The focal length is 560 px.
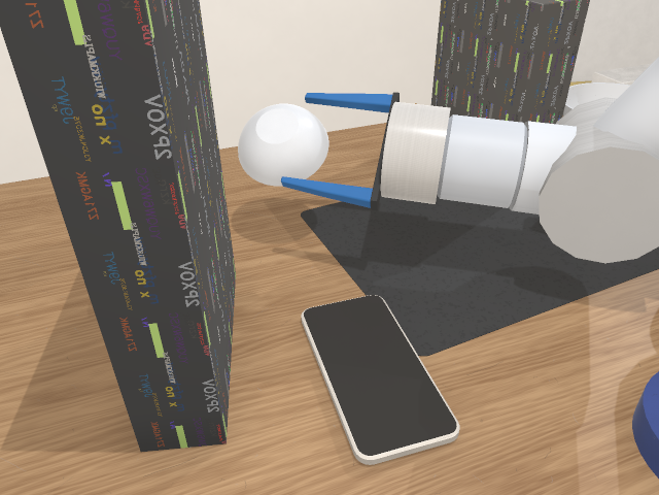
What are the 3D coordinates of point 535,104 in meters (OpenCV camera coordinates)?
(0.222, -0.153, 0.600)

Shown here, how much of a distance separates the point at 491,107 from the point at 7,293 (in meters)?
0.532

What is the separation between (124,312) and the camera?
299 millimetres

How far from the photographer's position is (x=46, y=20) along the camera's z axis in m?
0.215

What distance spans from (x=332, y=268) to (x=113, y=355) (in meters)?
0.250

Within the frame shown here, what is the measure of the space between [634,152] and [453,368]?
202mm

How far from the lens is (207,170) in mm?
369

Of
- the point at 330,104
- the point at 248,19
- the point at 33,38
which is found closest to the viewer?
the point at 33,38

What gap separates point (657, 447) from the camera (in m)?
0.343

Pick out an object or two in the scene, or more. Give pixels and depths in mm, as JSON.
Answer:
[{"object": "phone", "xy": [377, 381], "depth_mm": 402}, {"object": "bowl", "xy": [282, 144], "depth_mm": 490}]

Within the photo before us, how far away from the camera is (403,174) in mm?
459

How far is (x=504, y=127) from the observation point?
1.484 ft

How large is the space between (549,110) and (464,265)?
0.719 ft

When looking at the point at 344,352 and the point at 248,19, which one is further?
the point at 248,19

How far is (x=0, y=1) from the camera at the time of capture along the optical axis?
20.9 cm

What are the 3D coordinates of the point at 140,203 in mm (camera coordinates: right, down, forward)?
(-89, -21, 263)

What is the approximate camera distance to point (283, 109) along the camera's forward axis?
0.505 m

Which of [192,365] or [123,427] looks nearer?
[192,365]
